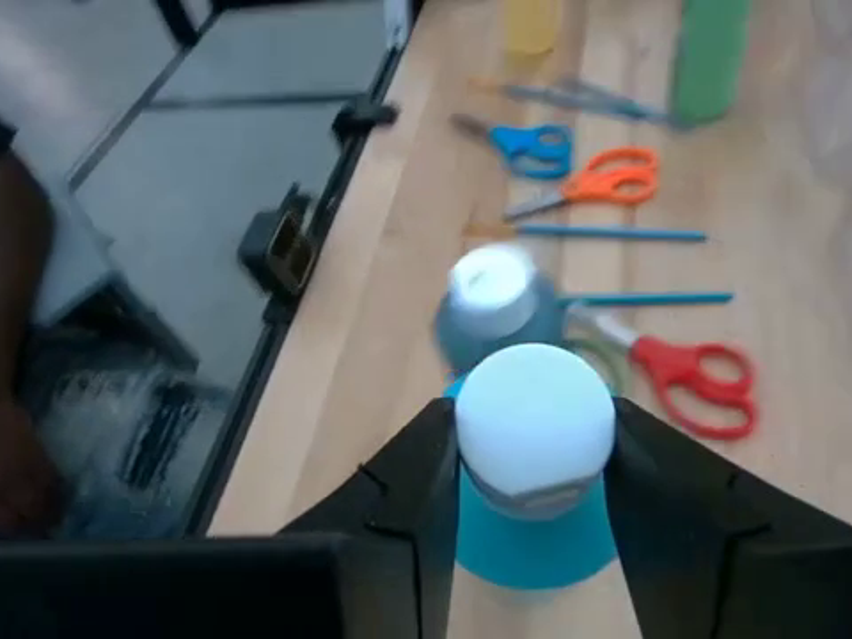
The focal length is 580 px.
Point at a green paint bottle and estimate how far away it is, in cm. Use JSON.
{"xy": [703, 87], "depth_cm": 43.1}
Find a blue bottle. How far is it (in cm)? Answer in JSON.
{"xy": [501, 311], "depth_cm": 18.5}
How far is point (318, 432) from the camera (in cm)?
34.3
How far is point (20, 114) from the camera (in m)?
2.328
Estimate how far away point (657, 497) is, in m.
0.078
